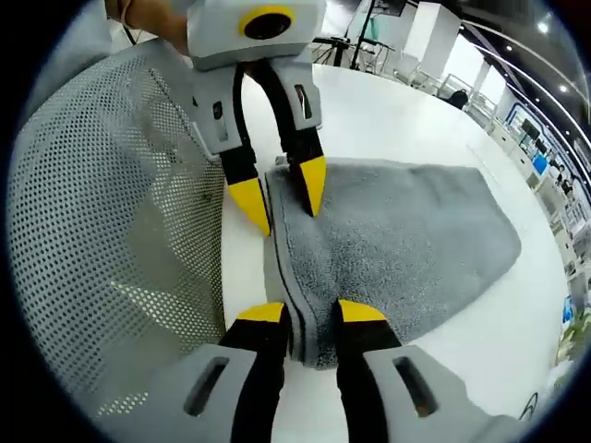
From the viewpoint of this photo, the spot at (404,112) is 376 mm away.
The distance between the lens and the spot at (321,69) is 491 mm.
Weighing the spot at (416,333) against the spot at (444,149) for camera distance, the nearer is the spot at (416,333).
